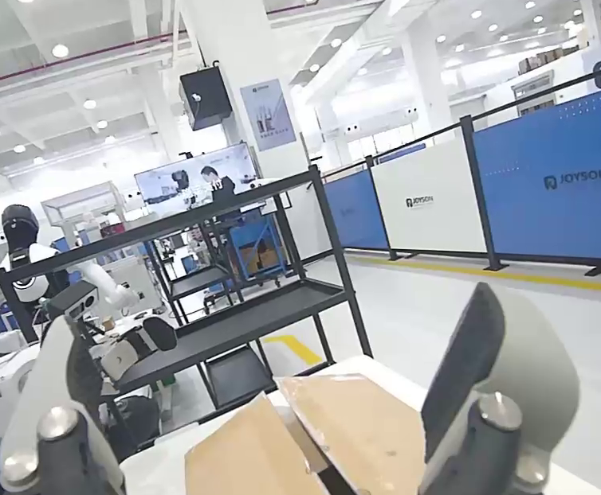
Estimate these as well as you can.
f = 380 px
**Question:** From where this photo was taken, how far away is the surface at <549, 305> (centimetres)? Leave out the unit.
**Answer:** 214.9

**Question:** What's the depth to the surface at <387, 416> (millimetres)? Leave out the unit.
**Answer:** 373

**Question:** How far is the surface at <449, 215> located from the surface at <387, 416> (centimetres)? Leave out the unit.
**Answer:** 309.2

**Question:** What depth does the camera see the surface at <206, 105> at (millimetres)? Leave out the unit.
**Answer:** 4124

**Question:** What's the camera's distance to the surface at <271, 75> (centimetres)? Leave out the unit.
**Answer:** 401.4

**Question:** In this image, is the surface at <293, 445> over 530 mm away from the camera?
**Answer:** no

